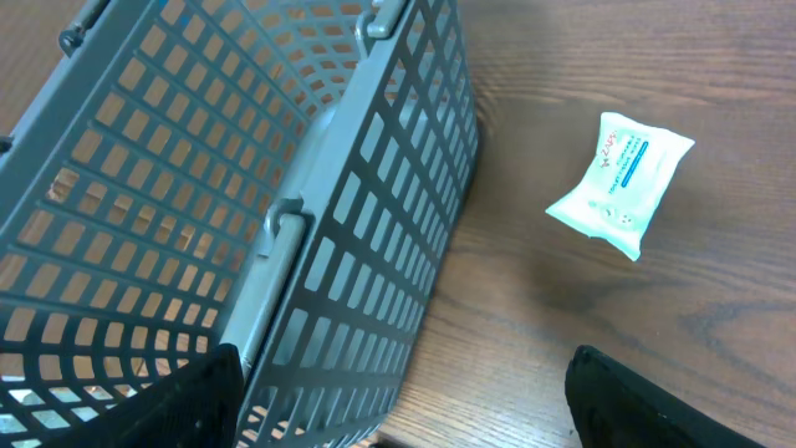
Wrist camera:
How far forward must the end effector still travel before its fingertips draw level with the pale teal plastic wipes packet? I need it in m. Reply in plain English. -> The along-axis distance from the fingertips to the pale teal plastic wipes packet works out to 0.263 meters.
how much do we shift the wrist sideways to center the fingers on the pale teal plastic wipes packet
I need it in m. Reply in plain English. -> The lateral offset of the pale teal plastic wipes packet from the gripper fingertips is 0.186 meters to the right.
